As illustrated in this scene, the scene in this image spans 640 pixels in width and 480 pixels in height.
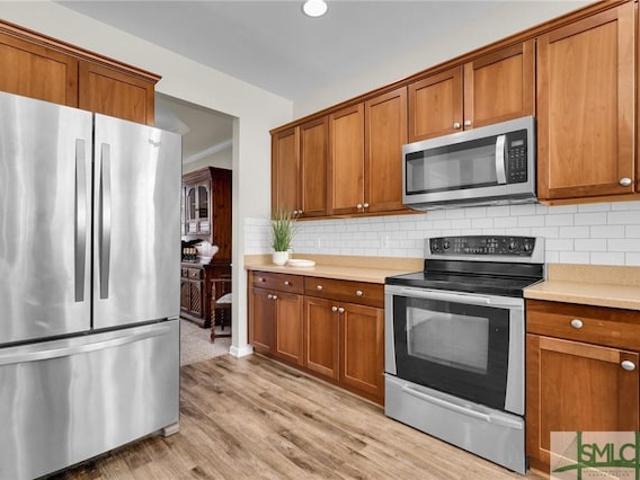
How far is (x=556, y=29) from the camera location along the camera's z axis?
1.95 m

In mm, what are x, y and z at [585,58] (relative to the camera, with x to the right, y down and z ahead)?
(1406, -968, 1871)

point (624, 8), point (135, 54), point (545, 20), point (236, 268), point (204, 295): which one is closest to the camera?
point (624, 8)

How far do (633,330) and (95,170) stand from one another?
2.60 metres

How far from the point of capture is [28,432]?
1.50 metres

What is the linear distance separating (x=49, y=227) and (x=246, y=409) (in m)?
1.68

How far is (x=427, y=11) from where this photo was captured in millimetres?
2498

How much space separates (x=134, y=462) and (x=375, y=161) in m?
2.58

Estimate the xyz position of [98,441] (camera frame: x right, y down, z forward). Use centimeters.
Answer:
(-115, 104, 170)

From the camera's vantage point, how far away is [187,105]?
3121 millimetres

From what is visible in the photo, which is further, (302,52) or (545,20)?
(302,52)

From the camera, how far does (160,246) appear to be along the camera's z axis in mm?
1961

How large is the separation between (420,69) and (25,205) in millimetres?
2908

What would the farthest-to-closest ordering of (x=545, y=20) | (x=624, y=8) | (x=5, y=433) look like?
1. (x=545, y=20)
2. (x=624, y=8)
3. (x=5, y=433)

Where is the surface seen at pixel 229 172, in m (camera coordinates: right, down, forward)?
(-1.42, -1.04, 5.21)

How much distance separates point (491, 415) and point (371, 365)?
2.65 feet

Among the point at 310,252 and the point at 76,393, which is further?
the point at 310,252

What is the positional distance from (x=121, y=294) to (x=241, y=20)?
2.13 meters

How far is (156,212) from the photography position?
1.94m

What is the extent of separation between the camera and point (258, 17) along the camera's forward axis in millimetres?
2484

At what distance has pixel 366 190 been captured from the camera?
2.91m

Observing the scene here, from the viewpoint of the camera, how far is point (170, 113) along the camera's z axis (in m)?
4.24

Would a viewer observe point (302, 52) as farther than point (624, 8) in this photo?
Yes
